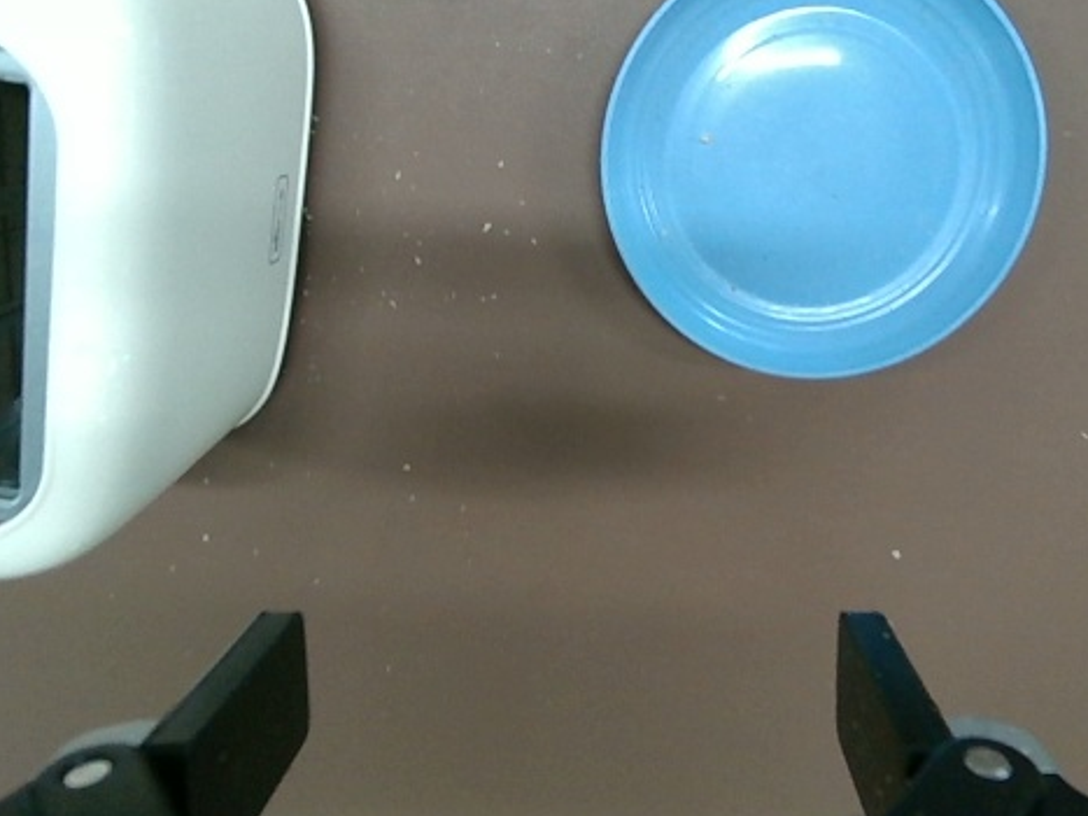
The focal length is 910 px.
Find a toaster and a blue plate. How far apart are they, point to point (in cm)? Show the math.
Toaster: at (99, 47), depth ≈ 24.8 cm
Blue plate: at (823, 127), depth ≈ 41.4 cm
Gap in the image plane ≈ 23.6 cm
Depth gap = 41.4 − 24.8 = 16.6 cm
Distance = √(gap in the image plane² + depth gap²) = √(23.6² + 16.6²) = 28.9 cm
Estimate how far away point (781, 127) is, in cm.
41.3
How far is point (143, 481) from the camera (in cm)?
30.2
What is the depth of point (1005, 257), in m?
0.41
